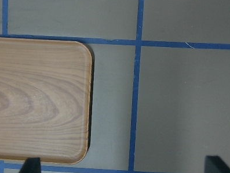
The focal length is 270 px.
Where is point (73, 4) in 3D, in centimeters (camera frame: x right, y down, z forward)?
(-7.5, -14.8, 47.3)

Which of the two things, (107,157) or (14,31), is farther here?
(107,157)

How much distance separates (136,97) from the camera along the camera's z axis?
1.633 feet

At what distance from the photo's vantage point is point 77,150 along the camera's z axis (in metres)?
0.506

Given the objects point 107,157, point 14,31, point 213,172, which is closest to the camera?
point 213,172

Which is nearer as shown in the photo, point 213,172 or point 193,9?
point 213,172

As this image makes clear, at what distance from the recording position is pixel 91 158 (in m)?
0.511

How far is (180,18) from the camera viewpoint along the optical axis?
48.1cm

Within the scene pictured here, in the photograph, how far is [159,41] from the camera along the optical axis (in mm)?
486

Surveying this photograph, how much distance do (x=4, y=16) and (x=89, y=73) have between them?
0.616 ft

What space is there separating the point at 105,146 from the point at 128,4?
10.35 inches

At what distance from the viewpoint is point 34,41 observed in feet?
1.572

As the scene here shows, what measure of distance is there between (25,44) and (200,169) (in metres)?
0.397

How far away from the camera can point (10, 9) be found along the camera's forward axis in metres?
0.472

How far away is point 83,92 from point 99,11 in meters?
0.149

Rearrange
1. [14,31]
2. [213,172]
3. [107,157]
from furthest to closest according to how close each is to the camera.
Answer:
[107,157], [14,31], [213,172]

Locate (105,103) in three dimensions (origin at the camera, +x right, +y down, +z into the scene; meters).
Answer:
(-0.017, 0.031, 0.498)

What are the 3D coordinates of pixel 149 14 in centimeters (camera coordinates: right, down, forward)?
(6.1, -12.9, 47.9)

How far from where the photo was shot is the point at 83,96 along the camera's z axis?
1.619 feet

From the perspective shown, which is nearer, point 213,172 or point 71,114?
point 213,172

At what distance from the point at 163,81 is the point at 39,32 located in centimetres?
24.3

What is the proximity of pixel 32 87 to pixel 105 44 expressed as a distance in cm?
15.7

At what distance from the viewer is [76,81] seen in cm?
49.0
